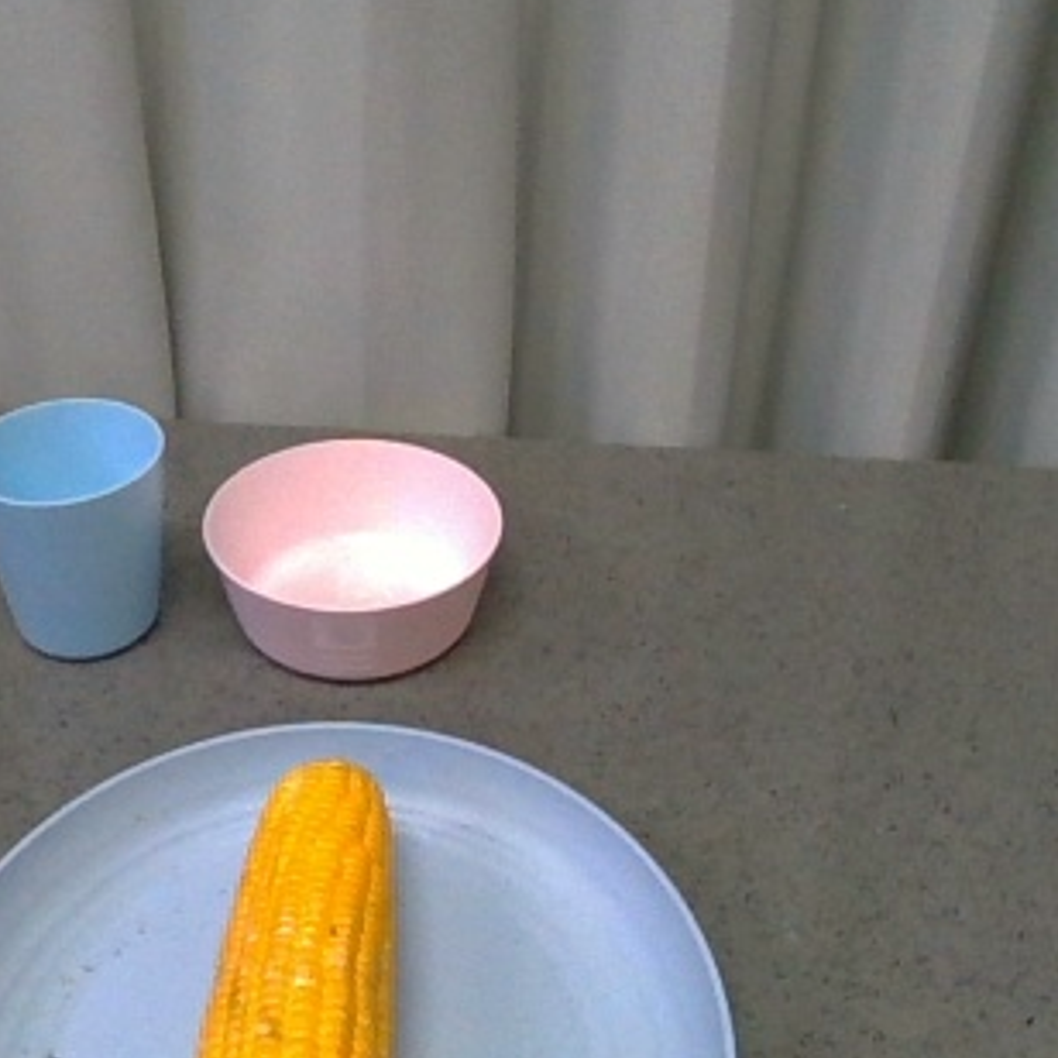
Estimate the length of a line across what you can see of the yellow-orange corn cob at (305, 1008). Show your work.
Real size ≈ 4.7 cm
Edges: (210, 1000), (392, 1016)
Size in the image = √((392 − 210)² + (1016 − 1000)²) = 183 px
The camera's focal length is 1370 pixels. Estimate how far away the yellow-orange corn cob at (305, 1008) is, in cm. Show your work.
Depth = focal length × real size / size in the image = 1370 × 4.7 / 183 = 35.2 cm
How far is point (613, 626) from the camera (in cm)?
56.8
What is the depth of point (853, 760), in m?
0.498
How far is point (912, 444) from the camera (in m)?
0.703
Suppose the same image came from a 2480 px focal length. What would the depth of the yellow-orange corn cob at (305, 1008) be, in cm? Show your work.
Depth = focal length × real size / size in the image = 2480 × 4.7 / 183 = 63.7 cm
